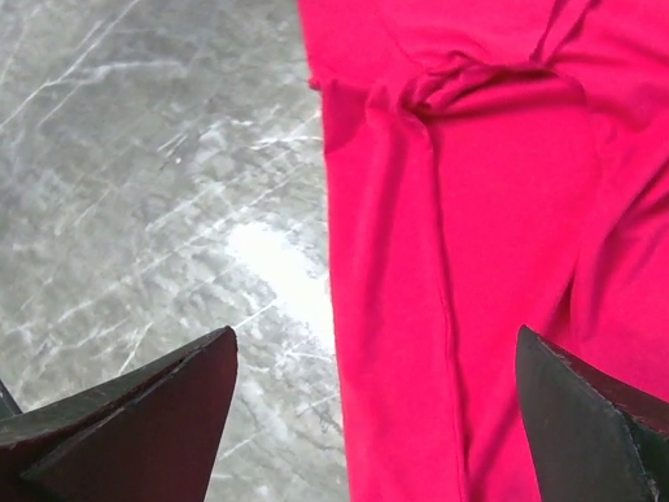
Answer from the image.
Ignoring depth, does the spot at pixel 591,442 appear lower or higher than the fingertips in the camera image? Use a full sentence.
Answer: The spot at pixel 591,442 is lower in the camera image.
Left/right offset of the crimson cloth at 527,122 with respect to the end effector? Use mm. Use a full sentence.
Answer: In the left-right direction, the crimson cloth at 527,122 is displaced from the claw by 84 mm right.
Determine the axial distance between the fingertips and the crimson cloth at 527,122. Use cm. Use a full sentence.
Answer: The fingertips would come level with the crimson cloth at 527,122 after a forward move of 18.3 cm.
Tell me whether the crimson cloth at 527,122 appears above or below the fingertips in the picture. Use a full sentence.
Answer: The crimson cloth at 527,122 appears above the fingertips in the picture.
